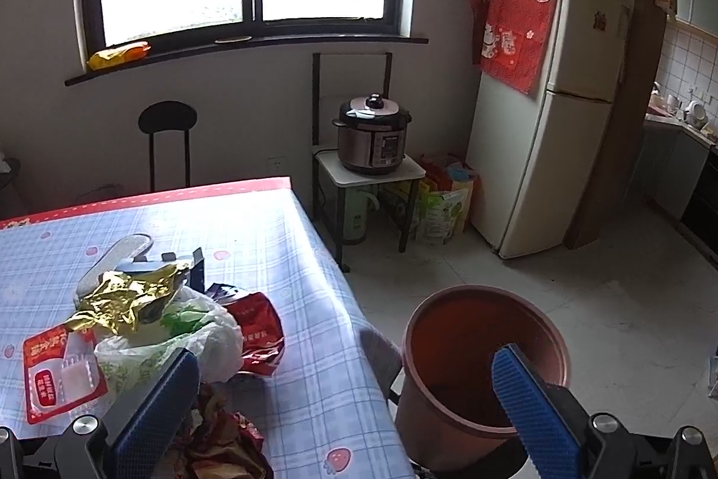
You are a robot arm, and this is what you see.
Question: Someone behind the camera has a finger on the red wrapper at [260, 330]. Should I tell them to slide it right or left to reach the cooker?
Answer: right

Question: Which half of the picture (right or left) would you mask so that the part of the fridge at [546, 112] stays visible?
Answer: left

Question: Which way would a fan aimed from the red wrapper at [260, 330] at the cooker push the air, left or right as seen by the camera?
Answer: right

Question: If the robot kept only the left half of the image, would the part of the fridge at [546, 112] still be visible?
Answer: no

Question: Is the claim 'the cooker is nearer the camera than the red wrapper at [260, 330]' true?
Answer: no

Question: If they were matching objects, which would take up more pixels in this wrist-camera shot, the red wrapper at [260, 330] or the cooker?
Answer: the red wrapper

